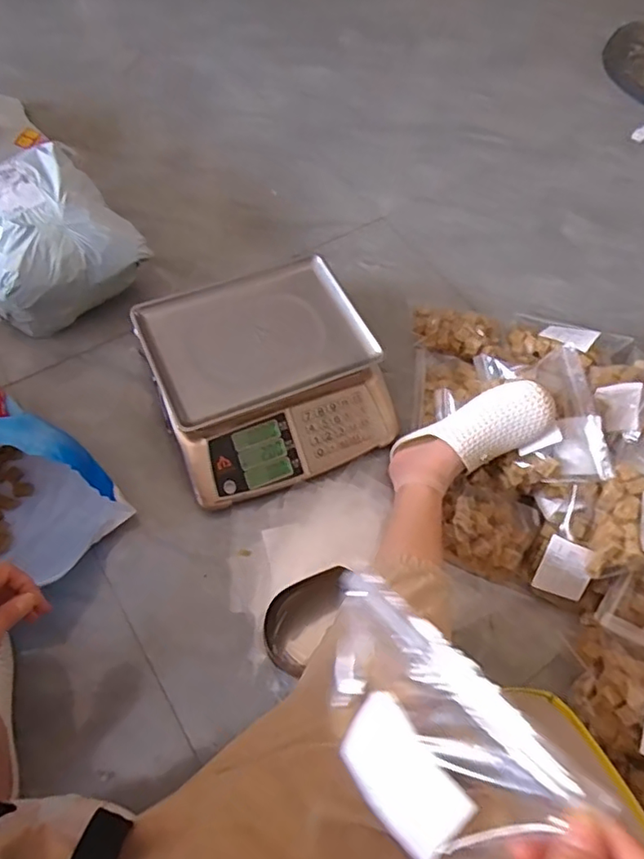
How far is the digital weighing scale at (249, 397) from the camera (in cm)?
88.7
